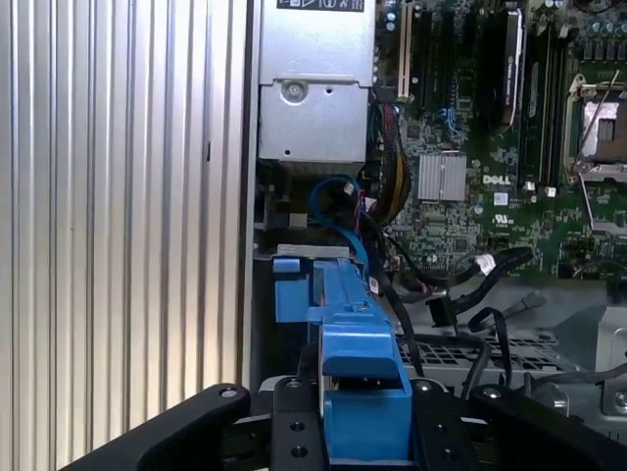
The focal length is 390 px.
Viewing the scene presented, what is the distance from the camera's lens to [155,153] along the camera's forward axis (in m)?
0.393

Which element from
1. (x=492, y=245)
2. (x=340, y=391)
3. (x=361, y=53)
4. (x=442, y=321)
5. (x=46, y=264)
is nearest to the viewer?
(x=340, y=391)

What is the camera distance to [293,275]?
0.240 meters

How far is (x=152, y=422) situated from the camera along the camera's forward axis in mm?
92

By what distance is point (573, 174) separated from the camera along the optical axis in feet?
1.186

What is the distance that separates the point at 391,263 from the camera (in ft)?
1.218

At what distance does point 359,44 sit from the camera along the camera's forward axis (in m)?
0.220

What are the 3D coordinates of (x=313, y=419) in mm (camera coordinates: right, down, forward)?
(0, 44, 94)

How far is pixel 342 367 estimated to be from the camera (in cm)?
10.2

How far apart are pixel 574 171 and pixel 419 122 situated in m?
0.152

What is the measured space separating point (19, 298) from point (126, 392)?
150 mm

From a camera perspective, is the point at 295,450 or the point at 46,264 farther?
the point at 46,264

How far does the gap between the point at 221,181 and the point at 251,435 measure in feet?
1.057

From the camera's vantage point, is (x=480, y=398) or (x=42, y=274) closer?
(x=480, y=398)

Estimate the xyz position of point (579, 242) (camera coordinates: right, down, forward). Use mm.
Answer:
(254, 3, 367)

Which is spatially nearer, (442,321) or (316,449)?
(316,449)

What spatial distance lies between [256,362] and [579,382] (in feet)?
0.727

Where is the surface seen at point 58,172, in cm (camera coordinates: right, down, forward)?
(-26.3, -7.0, 39.4)

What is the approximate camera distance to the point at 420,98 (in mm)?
359

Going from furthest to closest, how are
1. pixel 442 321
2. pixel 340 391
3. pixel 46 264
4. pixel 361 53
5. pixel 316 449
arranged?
pixel 46 264, pixel 361 53, pixel 442 321, pixel 340 391, pixel 316 449

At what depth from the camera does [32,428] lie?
41.2 cm

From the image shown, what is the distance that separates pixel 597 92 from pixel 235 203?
0.360 metres

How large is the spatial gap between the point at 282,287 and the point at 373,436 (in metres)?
0.146
